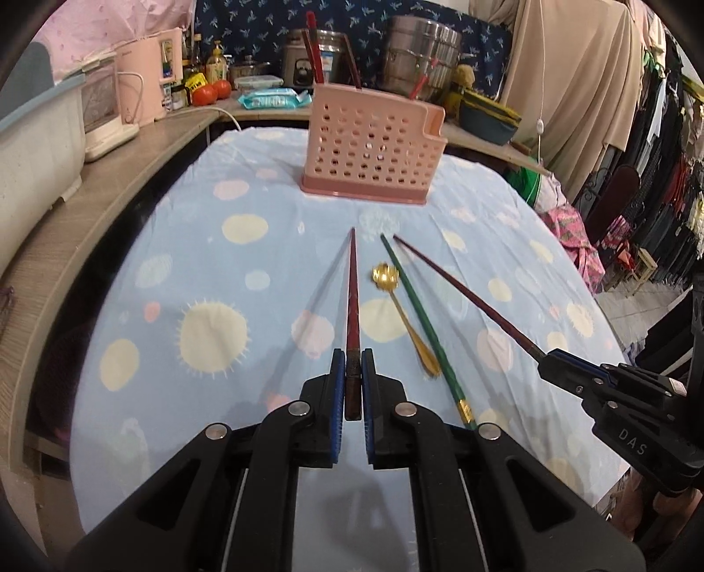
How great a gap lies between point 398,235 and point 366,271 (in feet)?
0.253

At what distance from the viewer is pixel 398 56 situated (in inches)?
24.69

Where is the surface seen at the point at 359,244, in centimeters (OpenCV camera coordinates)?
(0.8, -4.4, 29.1)

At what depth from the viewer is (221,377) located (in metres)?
0.172

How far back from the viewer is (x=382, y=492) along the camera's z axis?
0.139 meters

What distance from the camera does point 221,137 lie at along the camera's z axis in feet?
1.473

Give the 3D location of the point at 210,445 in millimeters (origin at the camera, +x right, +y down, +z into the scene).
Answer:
(-39, 44, 58)

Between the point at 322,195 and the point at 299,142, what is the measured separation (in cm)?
20.4

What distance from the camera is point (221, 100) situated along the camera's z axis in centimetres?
65.8

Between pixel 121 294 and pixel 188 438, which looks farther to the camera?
pixel 121 294

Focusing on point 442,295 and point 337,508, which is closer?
point 337,508

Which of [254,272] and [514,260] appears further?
[514,260]

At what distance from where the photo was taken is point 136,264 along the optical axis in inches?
8.55

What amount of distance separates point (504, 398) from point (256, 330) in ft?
0.719

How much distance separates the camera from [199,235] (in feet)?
0.844

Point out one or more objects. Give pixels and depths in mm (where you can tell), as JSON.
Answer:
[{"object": "red chopstick", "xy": [352, 308]}, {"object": "pink perforated holder", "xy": [371, 148], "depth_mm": 302}]

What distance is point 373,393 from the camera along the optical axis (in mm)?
89

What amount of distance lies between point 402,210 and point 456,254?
95mm
